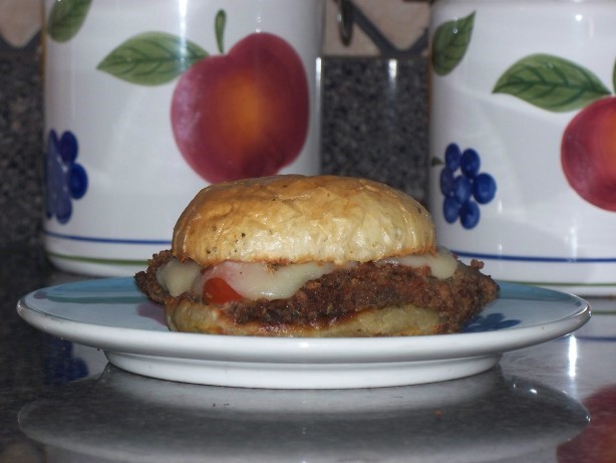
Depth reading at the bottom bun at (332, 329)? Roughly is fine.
Somewhere near 694 mm.

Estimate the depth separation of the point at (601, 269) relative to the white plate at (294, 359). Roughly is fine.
I'd say 274 mm.

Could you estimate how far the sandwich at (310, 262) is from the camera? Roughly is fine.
It's 711 mm away.

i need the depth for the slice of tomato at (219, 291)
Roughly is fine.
The depth is 702 mm.

